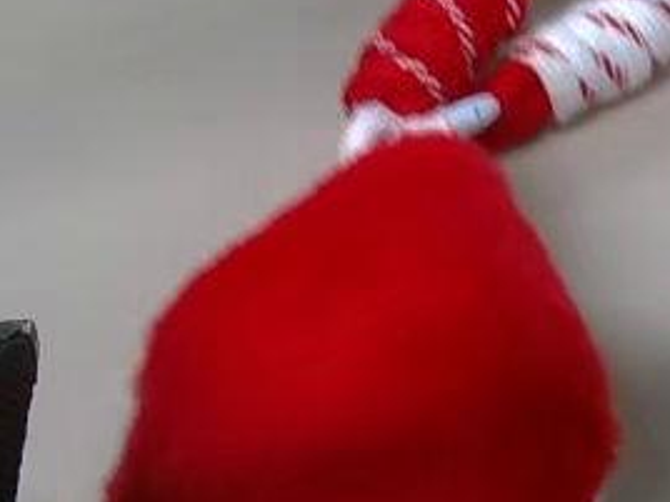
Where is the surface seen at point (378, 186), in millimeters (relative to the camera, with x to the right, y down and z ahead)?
(5, -8, 116)

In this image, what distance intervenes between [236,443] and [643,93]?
8.6 centimetres

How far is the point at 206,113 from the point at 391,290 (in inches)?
2.51

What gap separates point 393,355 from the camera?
0.311ft

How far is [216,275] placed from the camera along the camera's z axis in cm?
11.3

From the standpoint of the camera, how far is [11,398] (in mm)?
88

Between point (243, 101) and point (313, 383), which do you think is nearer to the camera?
point (313, 383)

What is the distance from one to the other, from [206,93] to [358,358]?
7.3cm

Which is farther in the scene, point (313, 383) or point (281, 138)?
point (281, 138)

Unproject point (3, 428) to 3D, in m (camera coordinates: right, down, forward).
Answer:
(-0.029, 0.016, 0.086)

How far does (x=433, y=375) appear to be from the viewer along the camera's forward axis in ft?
0.309

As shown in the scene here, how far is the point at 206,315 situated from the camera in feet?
0.350

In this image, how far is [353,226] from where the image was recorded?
0.365 ft

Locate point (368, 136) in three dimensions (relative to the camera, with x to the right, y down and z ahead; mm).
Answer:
(5, -16, 141)

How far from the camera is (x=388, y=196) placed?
0.114 m

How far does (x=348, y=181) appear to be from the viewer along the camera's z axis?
0.390 feet

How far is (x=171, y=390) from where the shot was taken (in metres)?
0.102

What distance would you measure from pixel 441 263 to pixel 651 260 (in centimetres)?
4.3

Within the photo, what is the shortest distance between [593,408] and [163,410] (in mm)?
43
